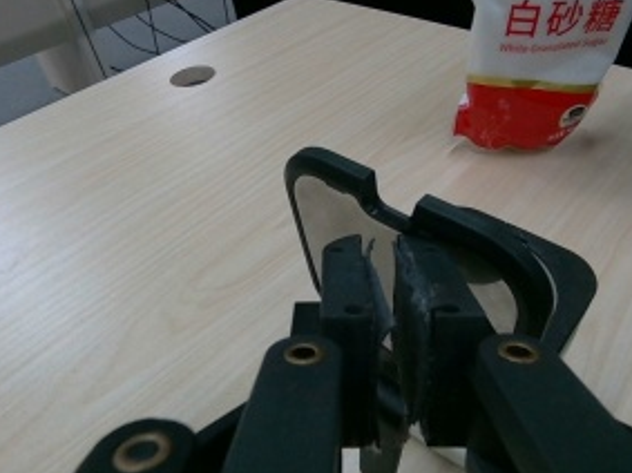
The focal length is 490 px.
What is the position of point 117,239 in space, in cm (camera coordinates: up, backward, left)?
(-0.2, -35.4, 14.1)

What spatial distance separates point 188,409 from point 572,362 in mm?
200

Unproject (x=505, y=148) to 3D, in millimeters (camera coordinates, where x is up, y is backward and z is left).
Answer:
(70, -379, -151)

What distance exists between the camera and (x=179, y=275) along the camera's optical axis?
0.32m

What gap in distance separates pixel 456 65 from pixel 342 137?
166mm

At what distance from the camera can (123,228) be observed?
0.36m

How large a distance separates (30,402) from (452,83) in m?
0.42

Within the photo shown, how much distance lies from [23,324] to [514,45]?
35.7cm

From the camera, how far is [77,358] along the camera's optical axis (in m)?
0.28

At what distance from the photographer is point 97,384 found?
10.63 inches

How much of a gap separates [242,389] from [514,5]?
277mm

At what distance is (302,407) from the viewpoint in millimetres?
61

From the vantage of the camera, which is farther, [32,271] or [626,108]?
[626,108]

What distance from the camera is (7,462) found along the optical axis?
24.5 centimetres

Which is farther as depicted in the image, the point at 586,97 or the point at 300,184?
the point at 586,97

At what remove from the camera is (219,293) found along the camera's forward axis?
30.7 centimetres

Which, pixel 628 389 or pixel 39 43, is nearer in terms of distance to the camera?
pixel 628 389

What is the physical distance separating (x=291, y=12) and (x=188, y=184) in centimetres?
36.1

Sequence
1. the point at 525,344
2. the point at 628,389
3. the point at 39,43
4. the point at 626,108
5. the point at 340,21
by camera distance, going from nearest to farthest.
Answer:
the point at 525,344 → the point at 628,389 → the point at 626,108 → the point at 340,21 → the point at 39,43

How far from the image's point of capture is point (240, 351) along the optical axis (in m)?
0.28

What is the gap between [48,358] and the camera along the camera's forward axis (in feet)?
0.94

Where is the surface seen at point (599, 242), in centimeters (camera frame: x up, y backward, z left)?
(-0.3, -29.8, -18.1)

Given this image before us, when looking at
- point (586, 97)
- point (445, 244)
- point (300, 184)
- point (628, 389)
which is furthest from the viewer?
point (586, 97)
